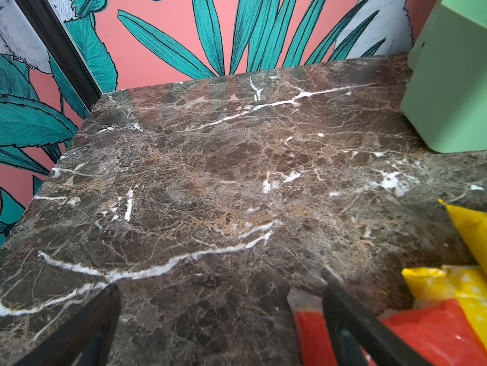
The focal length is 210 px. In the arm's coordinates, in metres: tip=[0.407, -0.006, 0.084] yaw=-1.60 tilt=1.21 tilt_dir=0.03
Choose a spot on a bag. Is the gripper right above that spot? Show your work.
Bag: at (310, 319)
Spot straight below the gripper: (233, 324)
Error right in the image ≈ 0.049 m
Error up in the image ≈ -0.002 m
Image right, in the arm's axes = (cos(yaw), sin(yaw)) = (cos(-1.60), sin(-1.60)) = (-0.029, -1.000)
Image up, in the arm's axes = (-sin(yaw), cos(yaw)) = (1.000, -0.029)
Move = error right × image right + error up × image up = 0.049 × (-0.029, -1.000) + (-0.002) × (1.000, -0.029) = (-0.003, -0.049) m
Goal = tip + move = (0.407, -0.006) + (-0.003, -0.049) = (0.404, -0.055) m
Length of the move = √((-0.003)² + (-0.049)²) = 0.049 m
Lined up (within 0.02 m)? 0.049 ≥ 0.02, so no
